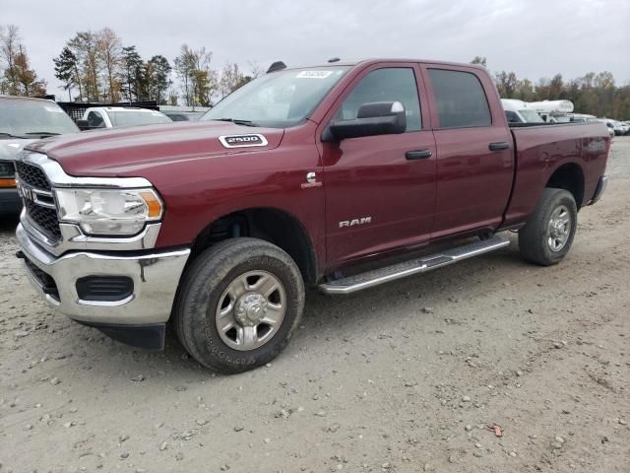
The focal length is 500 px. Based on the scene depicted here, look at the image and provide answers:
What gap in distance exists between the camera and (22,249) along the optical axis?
10.5 ft

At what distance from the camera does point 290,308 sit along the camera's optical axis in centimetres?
325

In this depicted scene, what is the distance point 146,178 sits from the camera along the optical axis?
260cm

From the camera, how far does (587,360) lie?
3283mm

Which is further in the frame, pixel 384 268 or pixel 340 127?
pixel 384 268

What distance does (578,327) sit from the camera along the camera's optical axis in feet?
12.4

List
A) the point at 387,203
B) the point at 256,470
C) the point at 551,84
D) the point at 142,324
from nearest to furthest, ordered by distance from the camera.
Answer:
the point at 256,470 → the point at 142,324 → the point at 387,203 → the point at 551,84

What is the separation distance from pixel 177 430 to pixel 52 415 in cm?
71

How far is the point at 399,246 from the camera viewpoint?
3.89m

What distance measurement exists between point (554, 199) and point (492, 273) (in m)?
0.98

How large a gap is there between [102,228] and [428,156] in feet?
7.81

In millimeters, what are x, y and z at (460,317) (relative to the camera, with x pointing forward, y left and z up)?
(3979, -1150, -643)

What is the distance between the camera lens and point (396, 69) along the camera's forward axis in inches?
153

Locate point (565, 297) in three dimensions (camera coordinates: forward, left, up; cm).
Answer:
(442, -220, -53)

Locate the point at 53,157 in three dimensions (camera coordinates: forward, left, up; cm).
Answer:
(272, 142, 43)

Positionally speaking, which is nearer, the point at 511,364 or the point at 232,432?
the point at 232,432

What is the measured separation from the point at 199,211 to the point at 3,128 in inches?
217

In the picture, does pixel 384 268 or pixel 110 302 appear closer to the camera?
pixel 110 302

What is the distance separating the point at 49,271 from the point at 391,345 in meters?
2.20

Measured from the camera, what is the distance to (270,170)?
3014mm

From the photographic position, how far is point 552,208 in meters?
5.09

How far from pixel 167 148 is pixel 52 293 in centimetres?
106

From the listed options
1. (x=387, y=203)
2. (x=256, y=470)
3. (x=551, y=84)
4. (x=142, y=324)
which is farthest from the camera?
(x=551, y=84)
